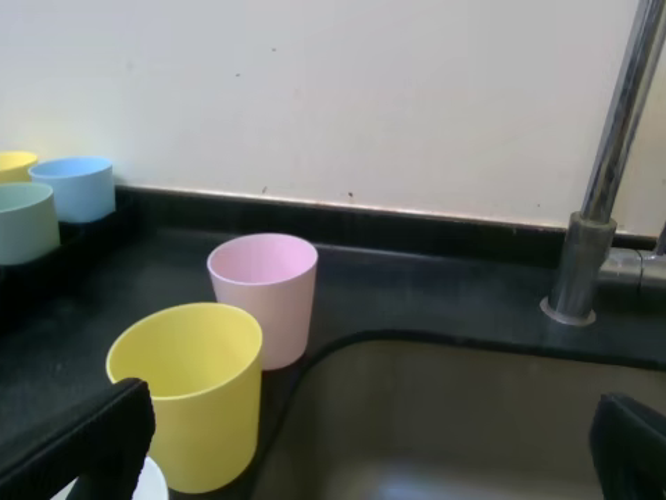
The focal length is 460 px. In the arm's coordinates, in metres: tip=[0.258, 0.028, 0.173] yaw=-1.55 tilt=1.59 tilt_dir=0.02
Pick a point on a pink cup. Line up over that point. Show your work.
Pink cup: pixel (264, 295)
Going straight down, the gripper lands: below the picture
Offset right in the picture ~ -0.074 m
Offset up in the picture ~ 0.175 m
Picture right, in the arm's axes = (cos(yaw), sin(yaw)) = (cos(-1.55), sin(-1.55)) = (0.021, -1.000)
Picture up, in the arm's axes = (-sin(yaw), cos(yaw)) = (1.000, 0.021)
Move = offset right * picture right + offset up * picture up = -0.074 * (0.021, -1.000) + 0.175 * (1.000, 0.021) = (0.173, 0.078) m
Target = tip + move = (0.258, 0.028) + (0.173, 0.078) = (0.431, 0.106) m
Length of the move = sqrt(0.173**2 + 0.078**2) = 0.190 m
Lined up before moving (within 0.02 m)? 0.190 >= 0.02, so no
